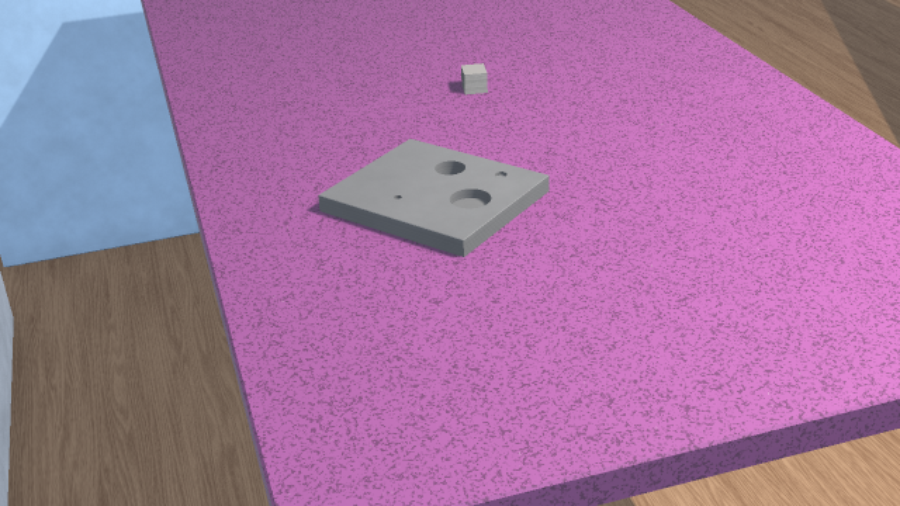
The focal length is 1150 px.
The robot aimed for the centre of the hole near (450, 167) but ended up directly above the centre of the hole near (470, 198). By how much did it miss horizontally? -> 63 millimeters
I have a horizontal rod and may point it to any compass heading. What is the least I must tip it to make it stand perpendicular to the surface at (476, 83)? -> 0 degrees
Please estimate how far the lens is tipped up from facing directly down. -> 60 degrees
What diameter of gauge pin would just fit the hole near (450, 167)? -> 28 millimeters
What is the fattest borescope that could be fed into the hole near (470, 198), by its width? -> 36 millimeters
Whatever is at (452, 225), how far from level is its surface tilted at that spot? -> 0 degrees
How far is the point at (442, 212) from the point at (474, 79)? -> 296 millimeters
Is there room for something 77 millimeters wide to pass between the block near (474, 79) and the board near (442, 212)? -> yes
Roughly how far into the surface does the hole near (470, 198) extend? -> 9 millimeters
